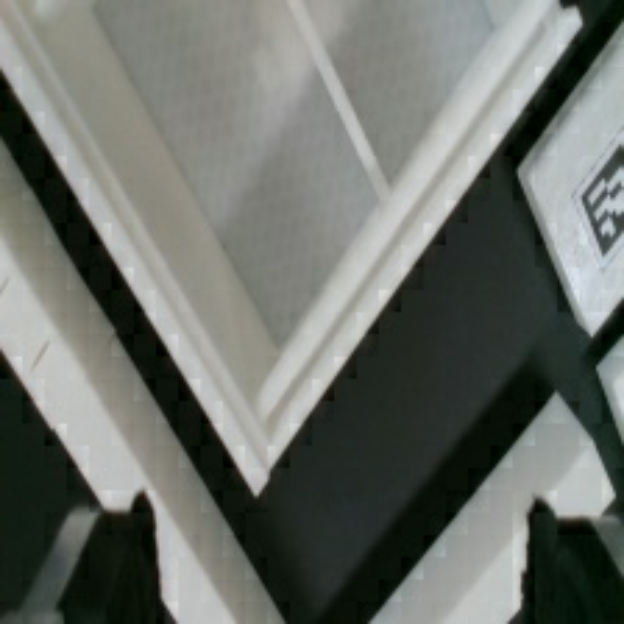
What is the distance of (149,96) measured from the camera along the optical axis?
0.188m

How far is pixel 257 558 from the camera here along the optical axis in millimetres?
230

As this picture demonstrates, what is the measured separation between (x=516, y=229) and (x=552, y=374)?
4.7 cm

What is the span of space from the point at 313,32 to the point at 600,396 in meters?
0.176

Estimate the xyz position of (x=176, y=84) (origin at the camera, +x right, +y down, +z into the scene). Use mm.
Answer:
(-59, -53, 187)

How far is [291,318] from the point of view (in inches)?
8.08

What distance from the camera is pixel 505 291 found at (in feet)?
0.683

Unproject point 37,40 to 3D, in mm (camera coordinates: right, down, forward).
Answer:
(-85, -46, 134)

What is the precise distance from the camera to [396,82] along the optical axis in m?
0.189

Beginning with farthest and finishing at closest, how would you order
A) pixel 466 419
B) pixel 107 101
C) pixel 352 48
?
pixel 466 419 → pixel 352 48 → pixel 107 101

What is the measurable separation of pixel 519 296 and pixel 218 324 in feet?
0.461

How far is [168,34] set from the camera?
18.4 centimetres

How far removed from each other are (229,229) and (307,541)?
10.0cm

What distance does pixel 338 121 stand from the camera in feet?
0.628

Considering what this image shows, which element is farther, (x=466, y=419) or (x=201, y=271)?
(x=466, y=419)

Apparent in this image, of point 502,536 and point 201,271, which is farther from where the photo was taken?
point 502,536

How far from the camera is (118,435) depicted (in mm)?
187

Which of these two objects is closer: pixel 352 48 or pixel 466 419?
pixel 352 48

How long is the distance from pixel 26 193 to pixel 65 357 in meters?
0.043

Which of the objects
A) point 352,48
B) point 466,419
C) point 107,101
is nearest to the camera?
point 107,101

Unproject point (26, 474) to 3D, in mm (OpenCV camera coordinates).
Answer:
(-144, 47, 218)

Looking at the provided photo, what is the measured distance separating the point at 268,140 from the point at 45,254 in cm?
9.7

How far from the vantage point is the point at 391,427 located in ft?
0.717
